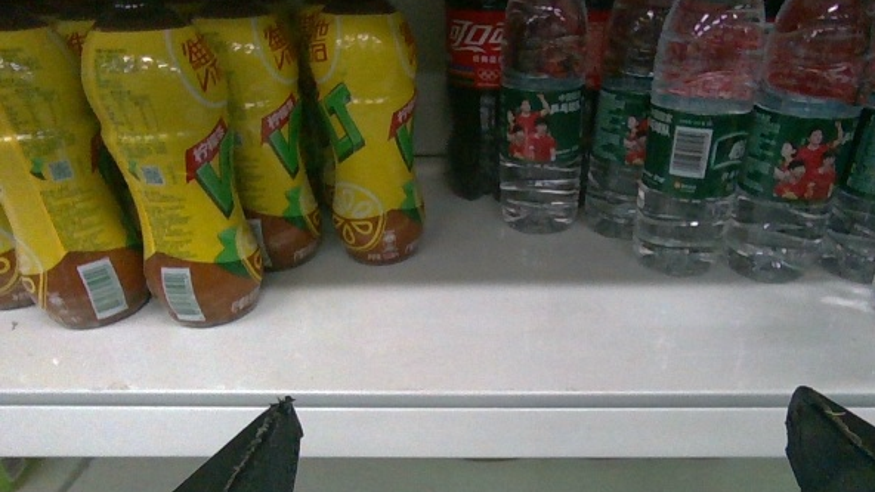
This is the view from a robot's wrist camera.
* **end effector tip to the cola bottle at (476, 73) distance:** 41.7 cm
